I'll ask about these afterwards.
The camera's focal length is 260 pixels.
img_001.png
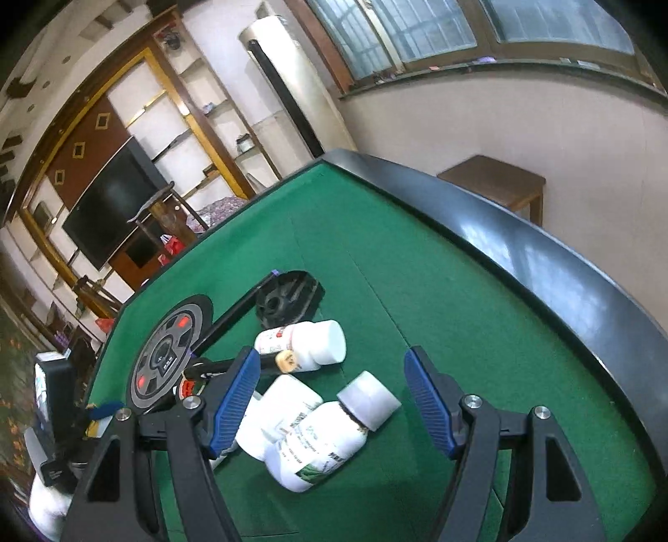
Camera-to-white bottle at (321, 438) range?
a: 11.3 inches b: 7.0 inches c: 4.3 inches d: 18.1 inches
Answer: c: 4.3 inches
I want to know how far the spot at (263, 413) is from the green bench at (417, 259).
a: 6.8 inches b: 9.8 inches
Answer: a: 6.8 inches
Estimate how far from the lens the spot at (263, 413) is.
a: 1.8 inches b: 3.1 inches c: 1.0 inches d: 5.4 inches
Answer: d: 5.4 inches
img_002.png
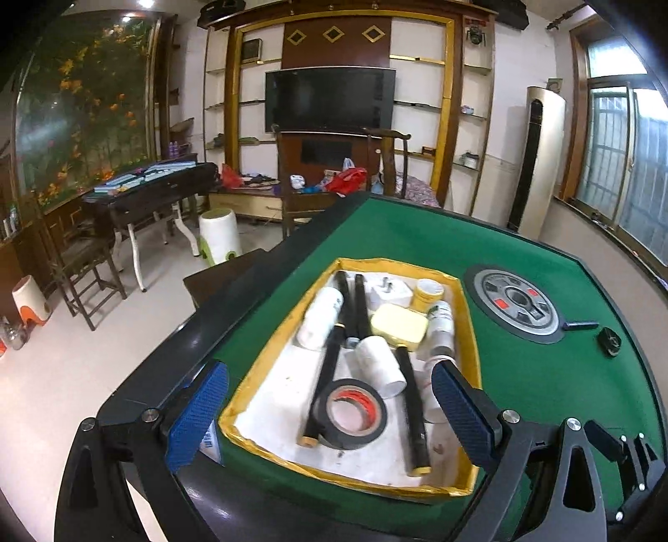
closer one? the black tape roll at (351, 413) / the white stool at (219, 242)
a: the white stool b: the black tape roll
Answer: b: the black tape roll
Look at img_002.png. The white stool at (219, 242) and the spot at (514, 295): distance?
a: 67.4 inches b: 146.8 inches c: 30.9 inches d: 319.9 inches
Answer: a: 67.4 inches
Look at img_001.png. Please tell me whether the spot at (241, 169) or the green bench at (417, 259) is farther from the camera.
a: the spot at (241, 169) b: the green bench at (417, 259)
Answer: a: the spot at (241, 169)
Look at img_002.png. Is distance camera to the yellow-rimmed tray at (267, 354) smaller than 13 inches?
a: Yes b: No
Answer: a: Yes
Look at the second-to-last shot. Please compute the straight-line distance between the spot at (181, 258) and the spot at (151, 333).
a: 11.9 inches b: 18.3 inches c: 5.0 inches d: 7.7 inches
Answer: a: 11.9 inches
